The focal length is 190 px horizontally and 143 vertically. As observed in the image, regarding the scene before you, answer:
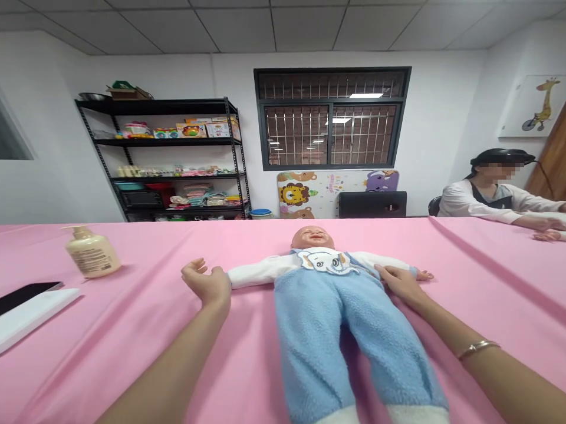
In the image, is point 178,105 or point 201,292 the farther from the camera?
point 178,105

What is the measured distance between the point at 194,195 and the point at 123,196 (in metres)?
0.90

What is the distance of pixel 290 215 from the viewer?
2.50 m

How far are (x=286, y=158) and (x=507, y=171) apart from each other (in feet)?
6.89

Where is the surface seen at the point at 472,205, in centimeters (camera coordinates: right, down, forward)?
(100.5, -4.4, 92.8)

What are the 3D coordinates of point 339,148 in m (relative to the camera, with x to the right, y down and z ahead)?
(0.838, -1.238, 2.688)

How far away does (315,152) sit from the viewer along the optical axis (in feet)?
8.28

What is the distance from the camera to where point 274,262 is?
1.410ft

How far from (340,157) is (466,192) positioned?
1914 mm

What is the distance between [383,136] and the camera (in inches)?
94.27

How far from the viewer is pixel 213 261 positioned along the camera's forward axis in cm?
52.1

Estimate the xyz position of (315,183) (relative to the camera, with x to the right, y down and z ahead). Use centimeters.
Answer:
(42.2, -47.7, 236.6)

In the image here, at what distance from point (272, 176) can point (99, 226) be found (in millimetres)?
1700

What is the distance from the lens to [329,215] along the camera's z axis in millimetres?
2499

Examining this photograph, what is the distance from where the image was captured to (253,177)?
2.46 meters

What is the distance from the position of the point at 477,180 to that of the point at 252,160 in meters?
2.19

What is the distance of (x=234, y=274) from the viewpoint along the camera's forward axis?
41.9cm

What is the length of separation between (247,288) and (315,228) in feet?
0.81

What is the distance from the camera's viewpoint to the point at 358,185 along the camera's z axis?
7.983ft
